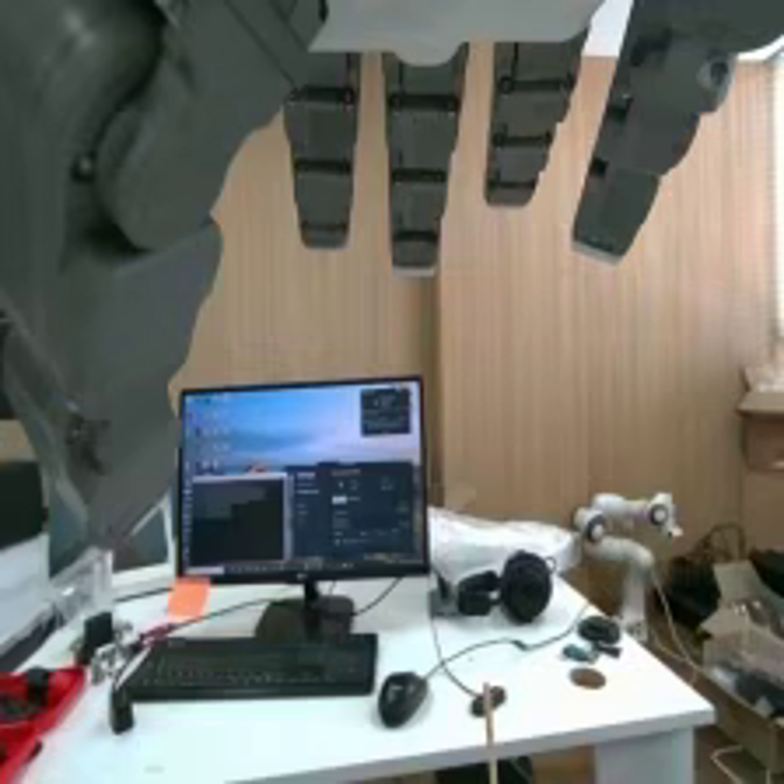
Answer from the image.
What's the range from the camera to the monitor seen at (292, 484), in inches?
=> 40.5 inches
